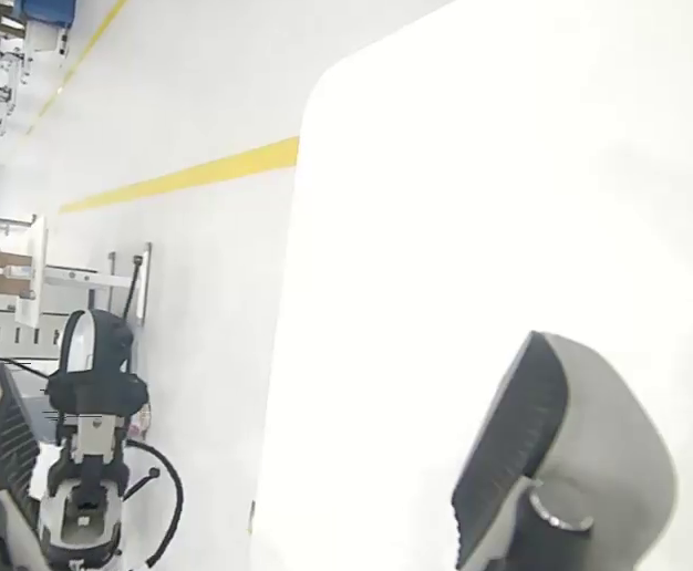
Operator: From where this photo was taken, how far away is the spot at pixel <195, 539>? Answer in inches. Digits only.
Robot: 78.6
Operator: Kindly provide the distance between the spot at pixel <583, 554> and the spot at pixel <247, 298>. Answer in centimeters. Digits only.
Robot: 188.0
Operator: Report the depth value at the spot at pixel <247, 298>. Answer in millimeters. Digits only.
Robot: 1901
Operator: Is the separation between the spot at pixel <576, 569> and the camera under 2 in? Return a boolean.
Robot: false
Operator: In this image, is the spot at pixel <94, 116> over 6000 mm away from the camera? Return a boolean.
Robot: false
